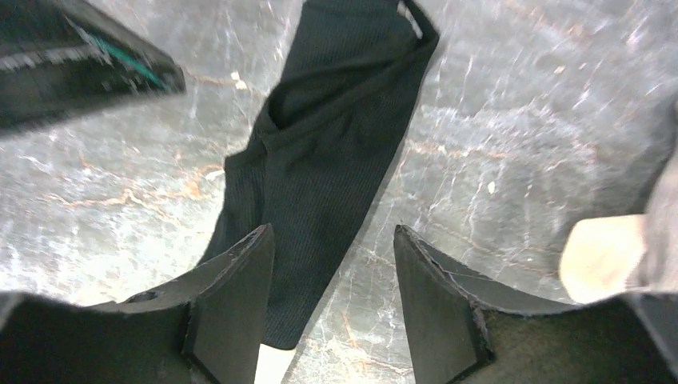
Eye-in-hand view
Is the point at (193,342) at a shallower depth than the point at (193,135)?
Yes.
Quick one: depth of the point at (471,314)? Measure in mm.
64
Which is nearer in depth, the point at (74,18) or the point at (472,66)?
point at (74,18)
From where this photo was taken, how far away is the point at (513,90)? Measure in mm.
193
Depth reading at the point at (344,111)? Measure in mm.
184
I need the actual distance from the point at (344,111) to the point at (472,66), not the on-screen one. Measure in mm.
80
